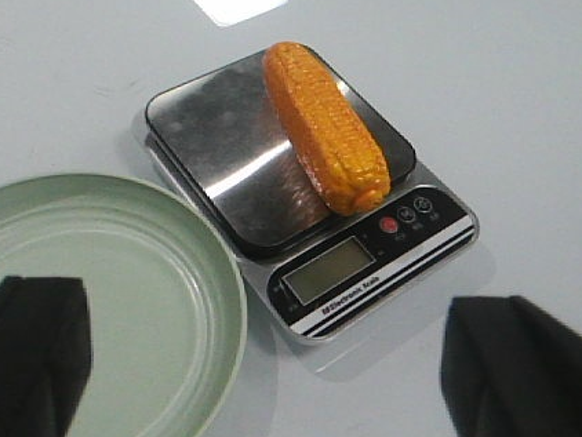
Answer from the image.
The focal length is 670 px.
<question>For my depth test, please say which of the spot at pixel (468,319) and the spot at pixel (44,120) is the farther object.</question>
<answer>the spot at pixel (44,120)</answer>
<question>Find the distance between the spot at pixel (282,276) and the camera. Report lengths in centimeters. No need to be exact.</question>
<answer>39cm</answer>
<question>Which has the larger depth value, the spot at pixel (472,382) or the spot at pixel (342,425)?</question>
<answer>the spot at pixel (342,425)</answer>
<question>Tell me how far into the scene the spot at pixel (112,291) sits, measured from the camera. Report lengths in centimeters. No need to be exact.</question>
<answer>39cm</answer>
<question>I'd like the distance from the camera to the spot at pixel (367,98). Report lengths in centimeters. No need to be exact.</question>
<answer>52cm</answer>
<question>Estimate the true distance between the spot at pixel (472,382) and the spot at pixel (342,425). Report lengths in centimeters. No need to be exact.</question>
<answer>29cm</answer>
